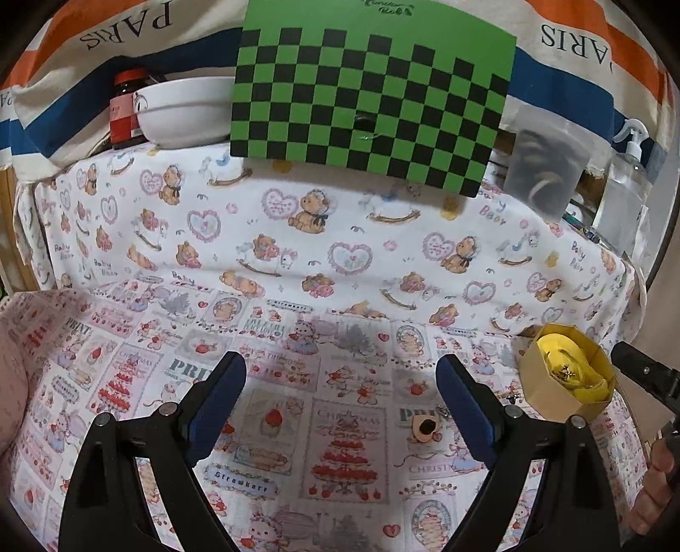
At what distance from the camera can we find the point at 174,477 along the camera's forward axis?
42mm

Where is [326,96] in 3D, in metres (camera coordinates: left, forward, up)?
(0.007, 0.124, 0.109)

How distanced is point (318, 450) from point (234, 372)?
0.279 ft

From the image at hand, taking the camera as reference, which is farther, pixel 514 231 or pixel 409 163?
pixel 514 231

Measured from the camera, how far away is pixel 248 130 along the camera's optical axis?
0.454 ft

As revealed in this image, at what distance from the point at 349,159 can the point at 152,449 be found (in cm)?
17.1

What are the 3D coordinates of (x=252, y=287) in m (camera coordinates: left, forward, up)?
(0.082, 0.240, -0.004)

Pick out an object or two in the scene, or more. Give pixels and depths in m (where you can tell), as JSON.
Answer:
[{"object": "box", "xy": [546, 399], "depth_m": 0.163}, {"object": "white bowl", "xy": [182, 110], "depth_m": 0.139}, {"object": "red-lidded jar", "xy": [123, 114]}]

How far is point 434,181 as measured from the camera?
154mm

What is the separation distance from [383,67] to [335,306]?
0.203m

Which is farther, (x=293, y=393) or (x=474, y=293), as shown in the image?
(x=474, y=293)

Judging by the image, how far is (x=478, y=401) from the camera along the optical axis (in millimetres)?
73

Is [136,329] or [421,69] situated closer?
[421,69]

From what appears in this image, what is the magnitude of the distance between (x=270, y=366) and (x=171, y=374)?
7.7 centimetres

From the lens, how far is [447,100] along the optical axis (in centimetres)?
11.9

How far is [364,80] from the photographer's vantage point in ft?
0.383

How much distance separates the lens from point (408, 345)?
0.227 m

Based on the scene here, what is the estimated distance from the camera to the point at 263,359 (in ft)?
0.615
